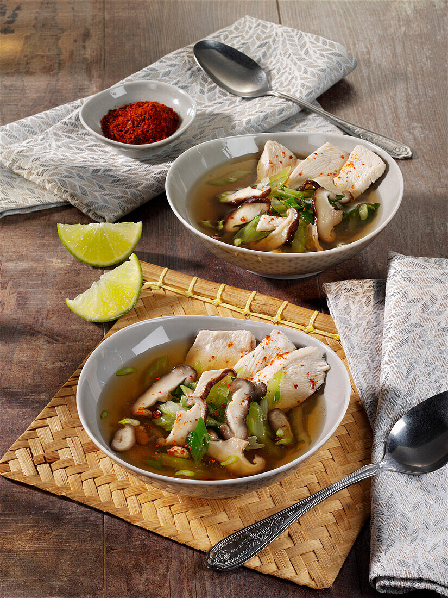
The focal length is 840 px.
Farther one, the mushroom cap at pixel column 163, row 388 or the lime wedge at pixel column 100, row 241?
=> The lime wedge
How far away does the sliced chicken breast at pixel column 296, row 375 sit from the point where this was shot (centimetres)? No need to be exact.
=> Roughly 47 centimetres
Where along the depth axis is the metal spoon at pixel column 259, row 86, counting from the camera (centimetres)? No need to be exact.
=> Roughly 73 centimetres
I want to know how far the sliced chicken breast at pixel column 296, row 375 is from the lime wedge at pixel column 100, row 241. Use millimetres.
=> Roughly 187 millimetres
